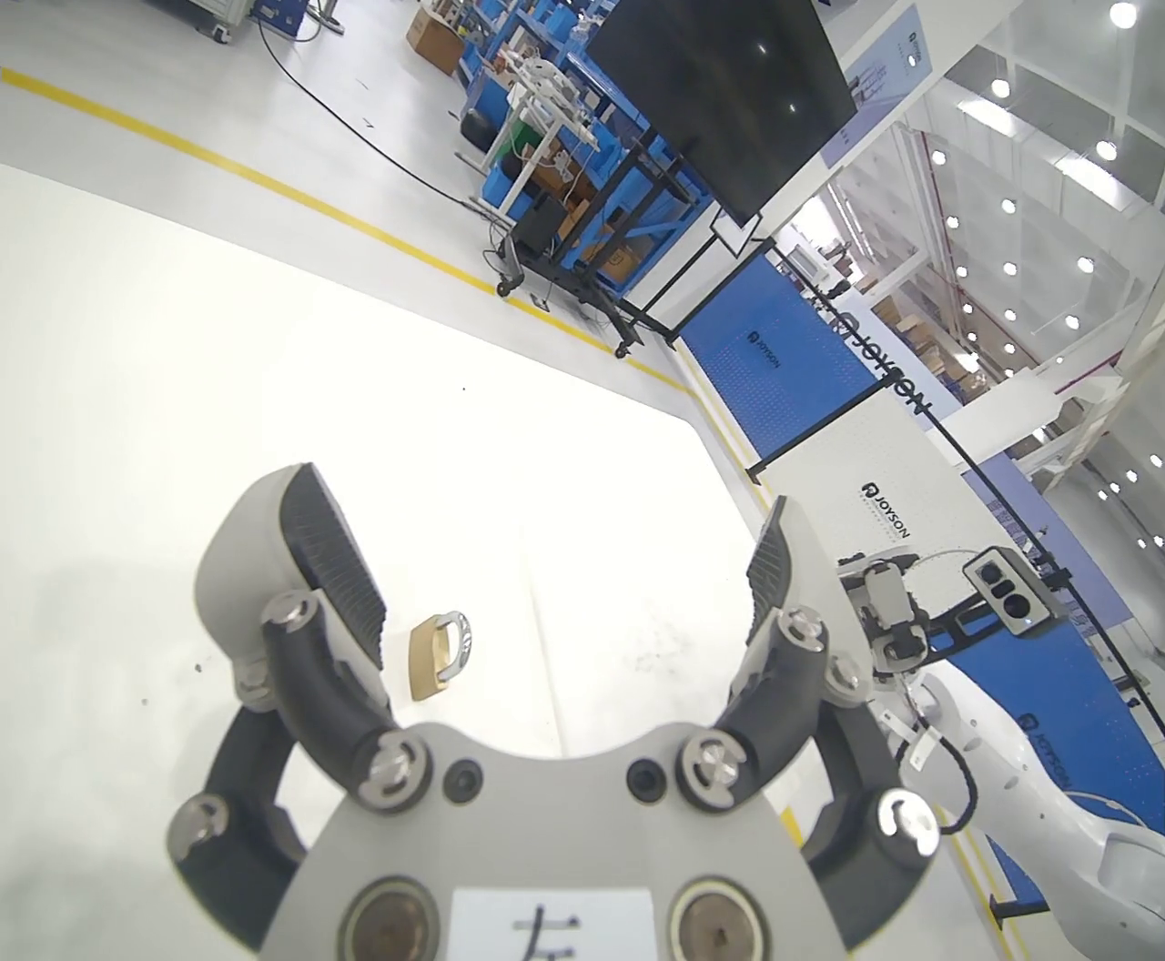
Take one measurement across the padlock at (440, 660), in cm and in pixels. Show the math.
Actual size ≈ 4.4 cm
Endpoints: (440, 614), (440, 692)
Apparent size = 692 - 614 = 78 px
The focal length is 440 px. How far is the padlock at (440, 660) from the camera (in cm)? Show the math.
Depth = focal length × actual size / apparent size = 440 × 4.4 / 78 = 24.8 cm
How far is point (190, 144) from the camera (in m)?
1.374
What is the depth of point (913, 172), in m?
4.932
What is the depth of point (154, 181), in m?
1.202
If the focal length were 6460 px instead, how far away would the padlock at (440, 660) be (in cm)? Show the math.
Depth = focal length × actual size / apparent size = 6460 × 4.4 / 78 = 364.4 cm
